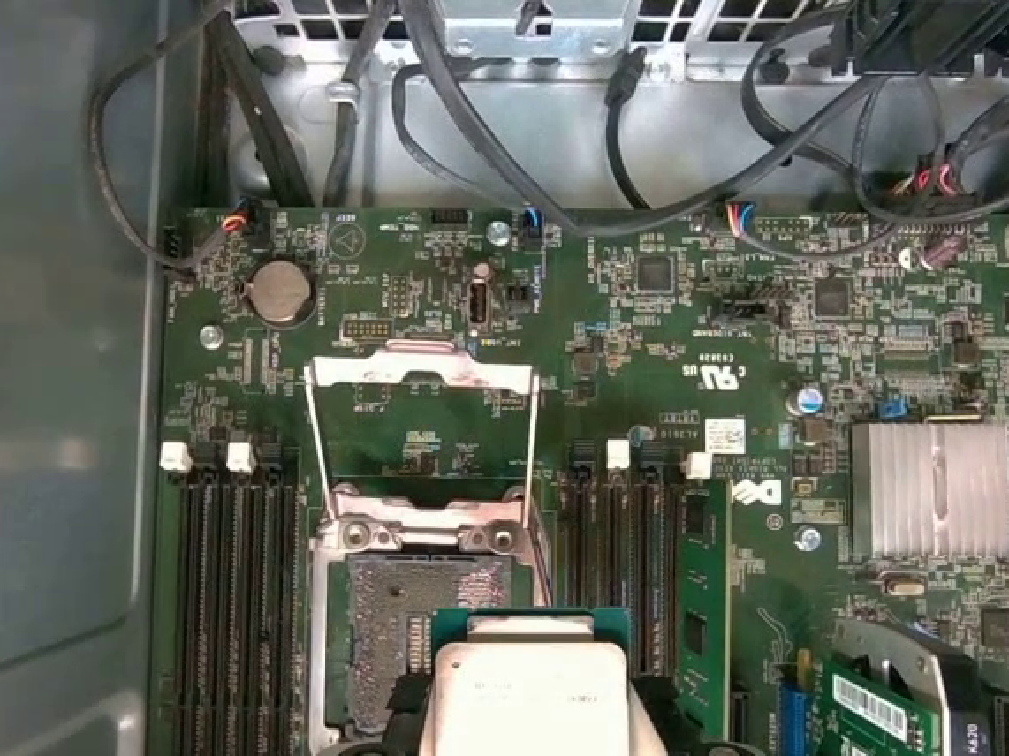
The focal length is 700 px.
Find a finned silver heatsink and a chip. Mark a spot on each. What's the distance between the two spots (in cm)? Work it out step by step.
Finned silver heatsink: pixel (932, 484), depth ≈ 21.2 cm
Chip: pixel (654, 269), depth ≈ 23.0 cm
Offset in the image plane ≈ 10.7 cm
Depth offset = 23.0 − 21.2 = 1.8 cm
Total distance = √(offset in the image plane² + depth offset²) = √(10.7² + 1.8²) = 10.9 cm
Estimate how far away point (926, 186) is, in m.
0.22
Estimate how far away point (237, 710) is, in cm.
22.1
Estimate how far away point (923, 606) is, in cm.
22.2
